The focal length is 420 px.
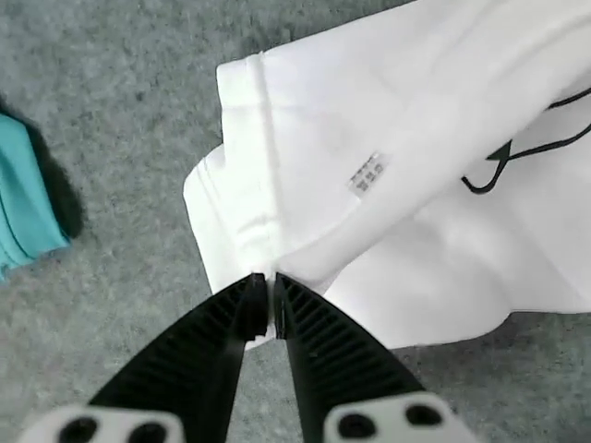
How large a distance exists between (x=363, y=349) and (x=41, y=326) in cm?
21.8

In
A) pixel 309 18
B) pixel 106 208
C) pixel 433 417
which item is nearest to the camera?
pixel 433 417

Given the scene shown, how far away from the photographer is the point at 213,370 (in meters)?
0.090

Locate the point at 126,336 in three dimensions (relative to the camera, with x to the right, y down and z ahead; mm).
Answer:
(-91, 68, 241)

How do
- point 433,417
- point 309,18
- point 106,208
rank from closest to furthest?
1. point 433,417
2. point 309,18
3. point 106,208

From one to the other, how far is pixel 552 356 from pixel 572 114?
0.443ft

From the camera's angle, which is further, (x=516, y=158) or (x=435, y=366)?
(x=435, y=366)

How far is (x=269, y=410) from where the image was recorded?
251 millimetres

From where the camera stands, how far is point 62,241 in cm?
21.1

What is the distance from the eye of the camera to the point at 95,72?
0.198 m

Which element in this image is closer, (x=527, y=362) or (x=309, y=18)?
(x=309, y=18)

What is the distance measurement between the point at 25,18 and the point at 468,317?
0.836ft

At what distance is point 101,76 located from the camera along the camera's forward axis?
7.82 inches

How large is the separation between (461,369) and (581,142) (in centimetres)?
13.4

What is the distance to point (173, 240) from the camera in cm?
22.3

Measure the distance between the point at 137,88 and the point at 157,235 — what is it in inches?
2.94

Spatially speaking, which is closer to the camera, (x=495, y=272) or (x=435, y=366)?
(x=495, y=272)

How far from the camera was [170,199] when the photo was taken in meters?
0.216

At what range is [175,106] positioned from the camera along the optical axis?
0.202 metres

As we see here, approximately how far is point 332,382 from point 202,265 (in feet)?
0.496

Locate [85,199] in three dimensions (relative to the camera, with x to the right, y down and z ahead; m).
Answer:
(-0.103, -0.009, 0.217)

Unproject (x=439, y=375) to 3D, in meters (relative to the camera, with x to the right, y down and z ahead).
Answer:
(0.088, 0.090, 0.241)

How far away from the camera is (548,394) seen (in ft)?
0.792
